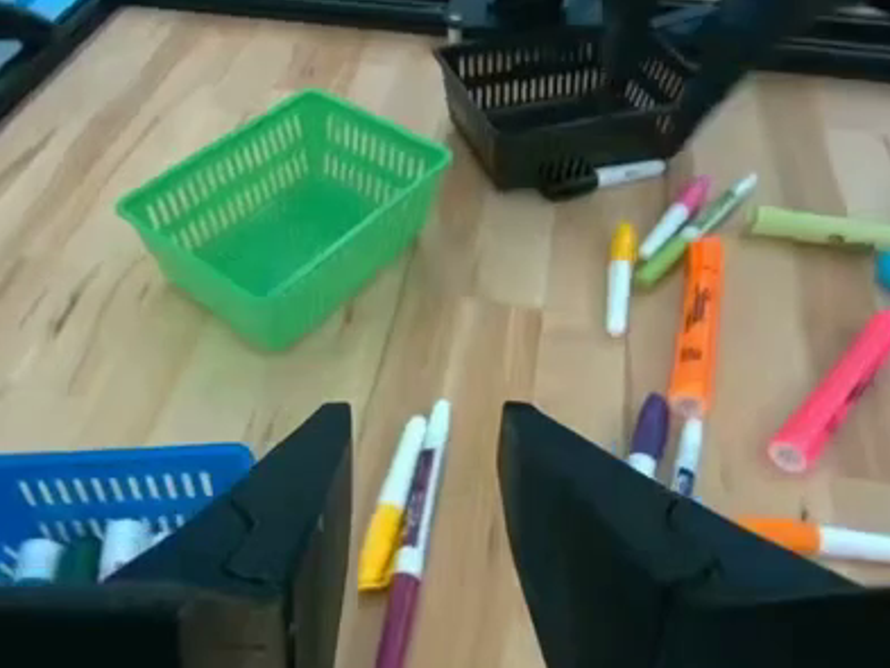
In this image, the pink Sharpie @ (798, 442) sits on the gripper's right.
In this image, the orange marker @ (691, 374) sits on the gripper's right.
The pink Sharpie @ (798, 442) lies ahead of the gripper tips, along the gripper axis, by 19.1 cm.
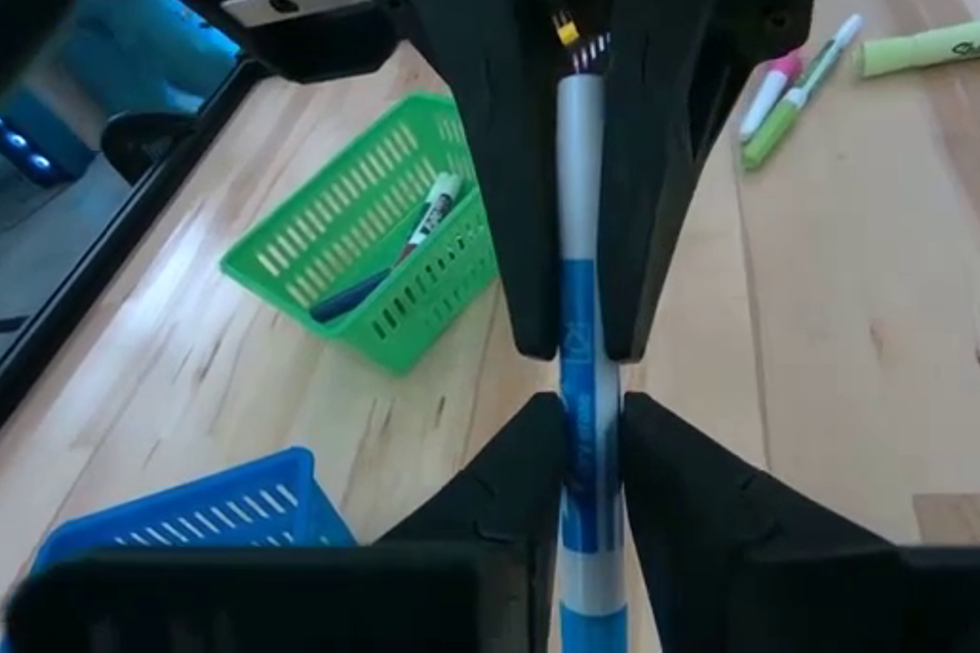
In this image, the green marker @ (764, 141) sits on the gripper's right.
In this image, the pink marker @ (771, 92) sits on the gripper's right.
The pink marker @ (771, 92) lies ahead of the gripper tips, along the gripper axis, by 25.8 cm.
